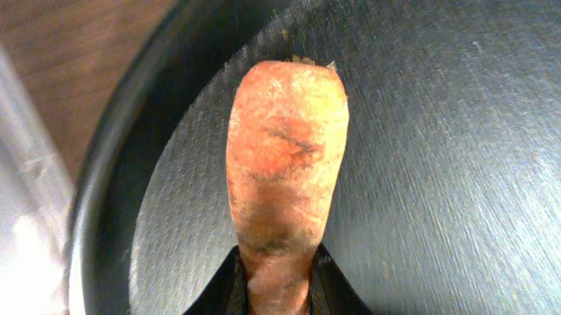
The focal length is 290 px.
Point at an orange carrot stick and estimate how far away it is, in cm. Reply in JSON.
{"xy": [285, 166], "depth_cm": 7.0}
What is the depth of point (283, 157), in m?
0.070
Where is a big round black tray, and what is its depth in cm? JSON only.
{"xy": [438, 176], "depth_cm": 9.7}
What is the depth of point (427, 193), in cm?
9.9
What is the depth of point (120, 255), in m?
0.129
